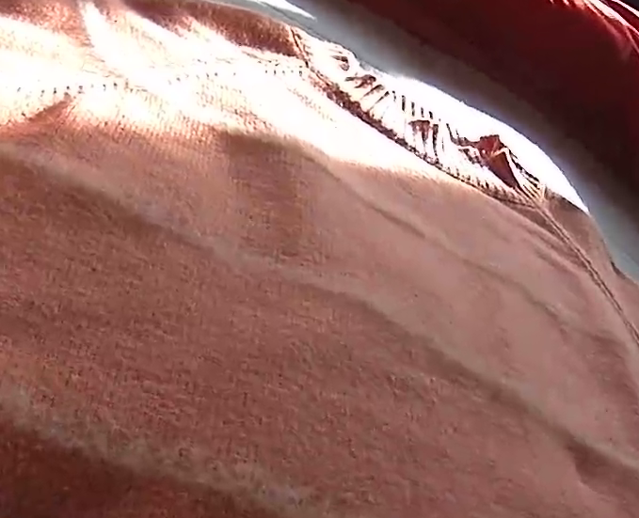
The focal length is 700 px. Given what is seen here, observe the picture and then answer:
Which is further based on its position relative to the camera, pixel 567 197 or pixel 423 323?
pixel 567 197

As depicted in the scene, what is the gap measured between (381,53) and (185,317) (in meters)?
0.399

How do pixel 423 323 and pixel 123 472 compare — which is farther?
pixel 423 323

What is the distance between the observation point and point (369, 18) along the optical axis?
2.028 feet

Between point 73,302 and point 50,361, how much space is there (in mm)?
24

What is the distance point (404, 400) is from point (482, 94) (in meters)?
0.465

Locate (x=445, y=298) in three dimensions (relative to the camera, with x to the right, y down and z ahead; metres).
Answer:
(0.054, 0.016, 0.298)

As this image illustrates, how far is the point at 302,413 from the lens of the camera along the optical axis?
20.4 centimetres

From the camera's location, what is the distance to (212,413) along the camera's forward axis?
0.610 ft

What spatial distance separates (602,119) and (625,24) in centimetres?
13.6

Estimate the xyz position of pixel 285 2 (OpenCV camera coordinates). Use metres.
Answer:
(-0.020, -0.199, 0.516)

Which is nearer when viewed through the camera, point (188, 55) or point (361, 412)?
point (361, 412)

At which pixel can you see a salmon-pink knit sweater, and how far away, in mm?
(204, 326), 208 mm

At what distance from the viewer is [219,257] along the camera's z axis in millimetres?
237

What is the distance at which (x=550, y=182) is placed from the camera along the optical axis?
20.73 inches

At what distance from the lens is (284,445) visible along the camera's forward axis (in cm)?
19.2

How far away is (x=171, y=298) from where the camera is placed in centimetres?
21.0

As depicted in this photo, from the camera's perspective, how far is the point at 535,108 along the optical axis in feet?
2.390
